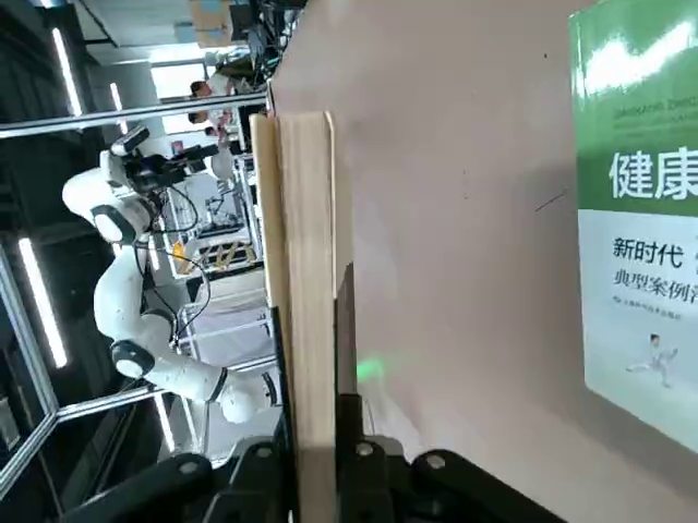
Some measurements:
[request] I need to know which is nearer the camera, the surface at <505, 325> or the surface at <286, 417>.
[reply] The surface at <286, 417>
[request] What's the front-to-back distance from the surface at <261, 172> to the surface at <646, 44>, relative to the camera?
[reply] Around 10.2 centimeters
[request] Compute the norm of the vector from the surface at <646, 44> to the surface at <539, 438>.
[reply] Around 36.5 centimeters
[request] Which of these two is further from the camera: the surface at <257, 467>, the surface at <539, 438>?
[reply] The surface at <539, 438>
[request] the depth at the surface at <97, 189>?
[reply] Around 80.2 centimeters
